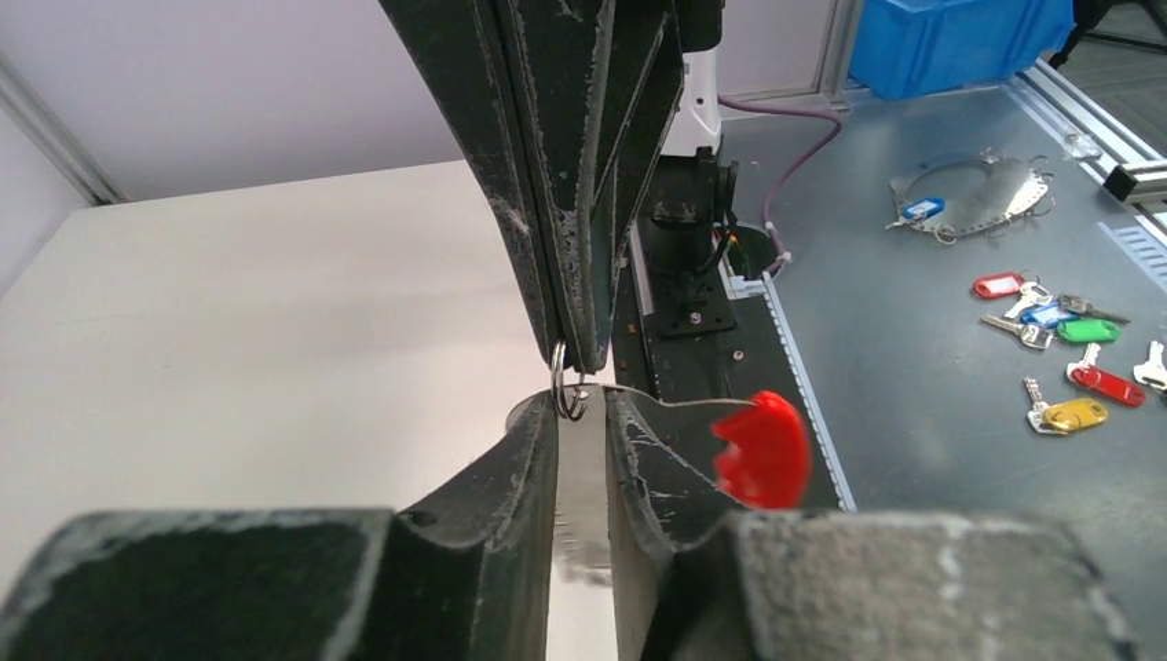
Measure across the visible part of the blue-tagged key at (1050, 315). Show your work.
Real size ≈ 4.1 cm
Opposite edges: (1023, 322), (1067, 311)
Size in pixels = sqrt((1067 - 1023)^2 + (322 - 311)^2) = 45 px
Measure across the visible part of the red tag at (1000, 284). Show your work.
Real size ≈ 5.2 cm
Opposite edges: (973, 290), (1025, 279)
Size in pixels = sqrt((1025 - 973)^2 + (290 - 279)^2) = 53 px
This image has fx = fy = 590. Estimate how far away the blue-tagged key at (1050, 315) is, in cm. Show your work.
Distance from the camera = focal length * real size / size in pixels = 590 * 4.1 / 45 = 53.8 cm
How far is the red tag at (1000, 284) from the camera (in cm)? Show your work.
Distance from the camera = focal length * real size / size in pixels = 590 * 5.2 / 53 = 57.9 cm
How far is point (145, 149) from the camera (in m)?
0.799
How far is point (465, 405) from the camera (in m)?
0.526
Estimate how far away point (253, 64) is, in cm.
72.8
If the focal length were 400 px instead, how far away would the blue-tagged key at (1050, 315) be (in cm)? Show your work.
Distance from the camera = focal length * real size / size in pixels = 400 * 4.1 / 45 = 36.4 cm
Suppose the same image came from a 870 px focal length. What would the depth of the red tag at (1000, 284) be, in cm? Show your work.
Distance from the camera = focal length * real size / size in pixels = 870 * 5.2 / 53 = 85.4 cm
